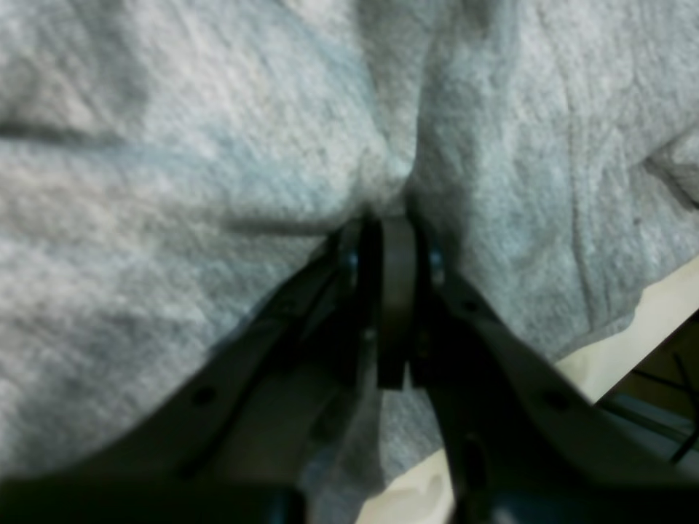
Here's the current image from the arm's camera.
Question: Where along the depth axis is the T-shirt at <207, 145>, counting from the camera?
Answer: about 105 mm

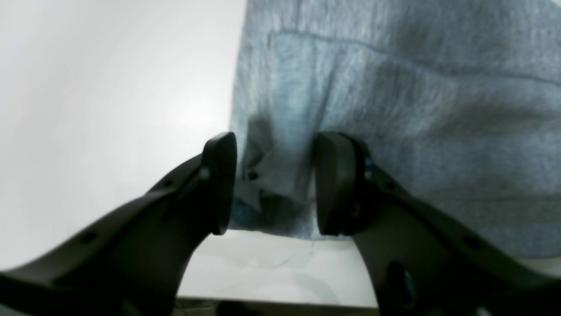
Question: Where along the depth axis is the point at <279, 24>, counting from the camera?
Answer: about 128 mm

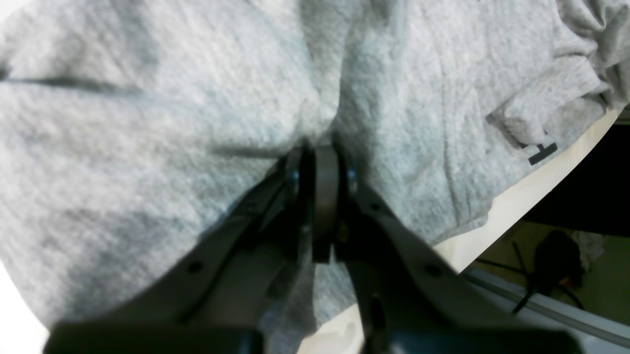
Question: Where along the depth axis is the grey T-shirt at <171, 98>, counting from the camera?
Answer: about 99 mm

